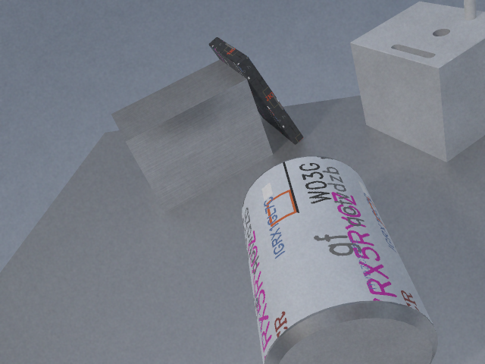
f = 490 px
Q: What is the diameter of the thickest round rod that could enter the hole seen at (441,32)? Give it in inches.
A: 0.4
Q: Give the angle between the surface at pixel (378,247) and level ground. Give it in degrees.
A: 45
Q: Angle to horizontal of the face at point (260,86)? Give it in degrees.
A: 90
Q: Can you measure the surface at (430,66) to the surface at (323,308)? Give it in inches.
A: 7.2
